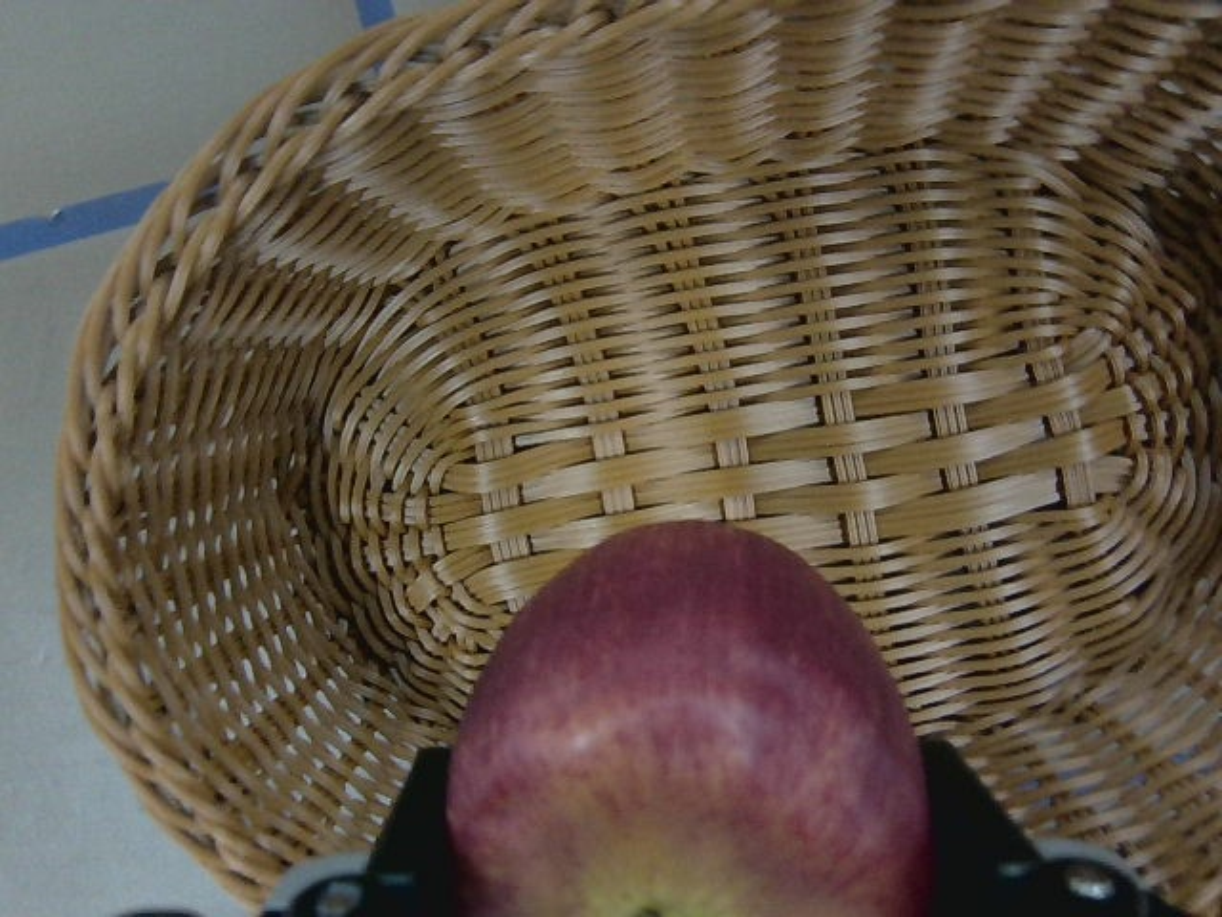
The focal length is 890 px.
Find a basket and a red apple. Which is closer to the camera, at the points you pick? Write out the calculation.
Basket: pixel (850, 281), depth ≈ 24.1 cm
Red apple: pixel (684, 744), depth ≈ 11.6 cm
Depths: 11.6 < 24.1
Closer to the camera: red apple
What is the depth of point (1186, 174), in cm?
23.0
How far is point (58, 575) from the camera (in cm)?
20.1
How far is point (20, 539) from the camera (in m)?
0.274
